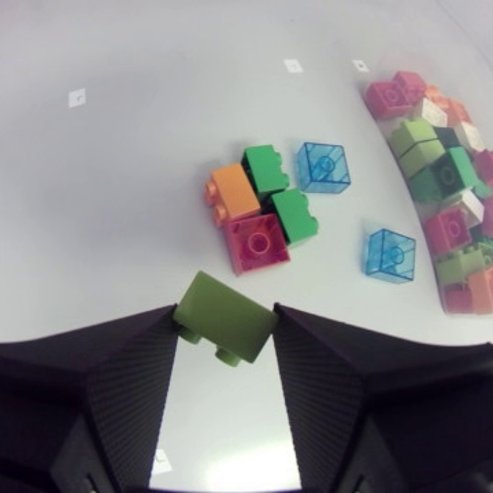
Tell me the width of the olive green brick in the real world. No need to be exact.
It measures about 19 millimetres.
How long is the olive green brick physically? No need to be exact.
close to 31 millimetres
